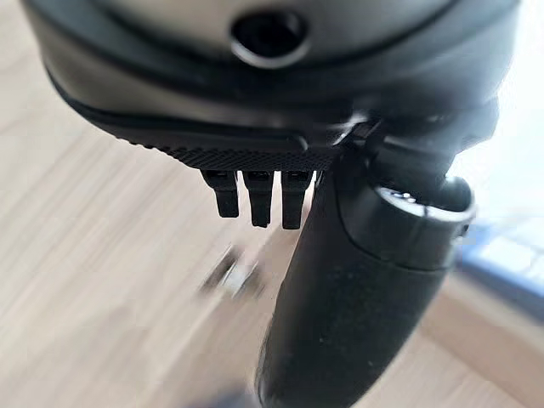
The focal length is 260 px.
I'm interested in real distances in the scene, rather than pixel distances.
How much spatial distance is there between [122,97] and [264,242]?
23.5 centimetres

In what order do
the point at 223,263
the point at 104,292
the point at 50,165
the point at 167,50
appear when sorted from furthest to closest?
the point at 223,263
the point at 104,292
the point at 50,165
the point at 167,50

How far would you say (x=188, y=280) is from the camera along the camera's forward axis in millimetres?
234

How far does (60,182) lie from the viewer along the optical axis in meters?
0.15

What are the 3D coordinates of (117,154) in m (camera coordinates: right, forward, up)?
(-0.106, 0.167, 0.038)

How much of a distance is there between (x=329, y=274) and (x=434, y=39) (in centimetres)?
5.4

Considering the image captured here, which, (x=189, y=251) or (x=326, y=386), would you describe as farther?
(x=189, y=251)

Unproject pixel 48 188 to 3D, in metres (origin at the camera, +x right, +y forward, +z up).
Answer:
(-0.136, 0.150, 0.014)

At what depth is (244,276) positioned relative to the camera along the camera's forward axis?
0.909 feet

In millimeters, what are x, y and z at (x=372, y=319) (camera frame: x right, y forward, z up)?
(24, 69, -28)

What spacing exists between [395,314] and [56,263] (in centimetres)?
19.7

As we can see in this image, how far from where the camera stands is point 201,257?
0.23m

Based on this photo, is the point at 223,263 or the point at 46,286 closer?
the point at 46,286

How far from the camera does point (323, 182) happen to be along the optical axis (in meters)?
0.07

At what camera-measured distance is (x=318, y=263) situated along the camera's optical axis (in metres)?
0.07

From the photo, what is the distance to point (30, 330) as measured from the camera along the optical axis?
0.17 m

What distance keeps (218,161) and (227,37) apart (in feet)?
0.14

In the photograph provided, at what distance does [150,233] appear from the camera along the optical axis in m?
0.20

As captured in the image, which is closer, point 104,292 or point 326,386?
point 326,386

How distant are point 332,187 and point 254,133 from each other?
0.077 feet

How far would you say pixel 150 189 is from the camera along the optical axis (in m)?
0.19

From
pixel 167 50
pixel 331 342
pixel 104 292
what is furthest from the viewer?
pixel 104 292
